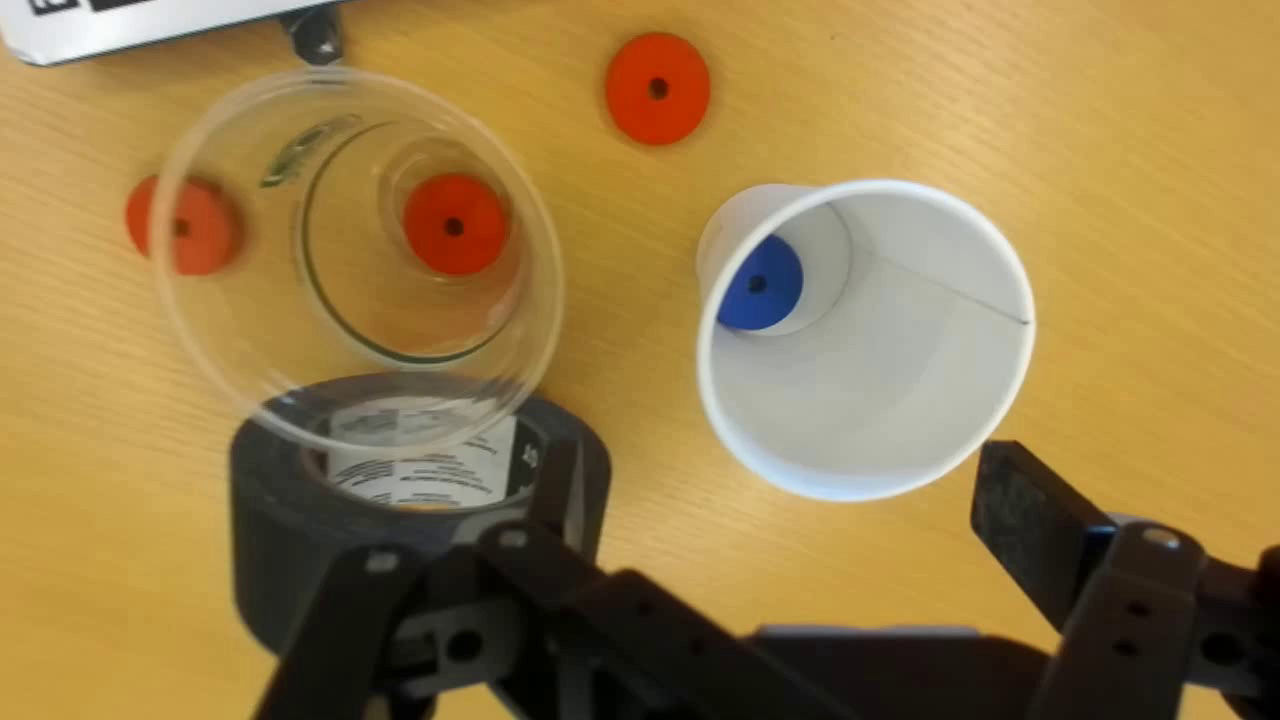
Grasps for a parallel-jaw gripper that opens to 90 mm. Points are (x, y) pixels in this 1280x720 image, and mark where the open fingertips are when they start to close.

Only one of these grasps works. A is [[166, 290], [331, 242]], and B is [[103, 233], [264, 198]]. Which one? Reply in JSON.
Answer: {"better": "B", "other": "slips"}

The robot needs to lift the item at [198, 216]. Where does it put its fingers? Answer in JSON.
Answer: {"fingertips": [[86, 248], [289, 200]]}

